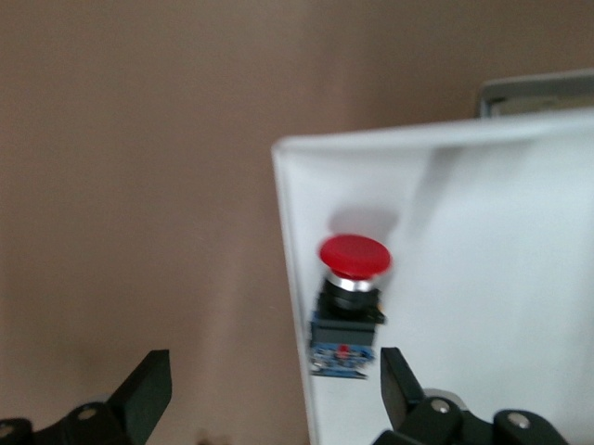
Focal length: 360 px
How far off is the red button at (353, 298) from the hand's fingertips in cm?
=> 13.0 cm
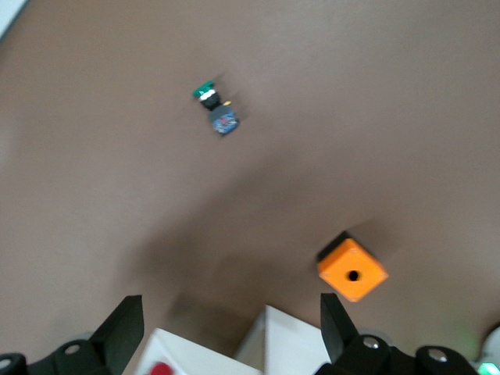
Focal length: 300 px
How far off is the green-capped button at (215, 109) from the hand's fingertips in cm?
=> 33.8 cm
